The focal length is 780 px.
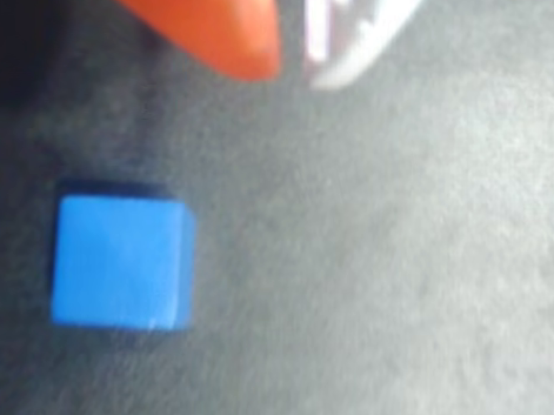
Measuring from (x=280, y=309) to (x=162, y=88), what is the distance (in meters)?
0.077

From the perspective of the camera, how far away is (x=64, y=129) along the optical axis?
0.773 feet

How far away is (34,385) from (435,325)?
0.117 meters

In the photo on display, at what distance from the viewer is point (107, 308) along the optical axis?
7.61 inches

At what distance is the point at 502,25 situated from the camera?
0.238m

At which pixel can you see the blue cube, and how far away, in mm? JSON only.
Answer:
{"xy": [122, 261], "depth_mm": 196}

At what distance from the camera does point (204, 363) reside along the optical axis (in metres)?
0.220

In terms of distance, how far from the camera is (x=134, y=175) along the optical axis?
23.2 centimetres

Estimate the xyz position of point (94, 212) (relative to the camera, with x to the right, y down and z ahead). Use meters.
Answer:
(-0.047, 0.001, 0.199)

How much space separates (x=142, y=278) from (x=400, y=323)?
76 mm

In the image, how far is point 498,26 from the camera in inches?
9.39

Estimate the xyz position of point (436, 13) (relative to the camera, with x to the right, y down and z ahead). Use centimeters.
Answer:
(5.1, -6.1, 24.0)

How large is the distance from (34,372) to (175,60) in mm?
103

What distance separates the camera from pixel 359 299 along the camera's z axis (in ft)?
0.734

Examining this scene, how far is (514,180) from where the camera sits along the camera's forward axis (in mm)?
230
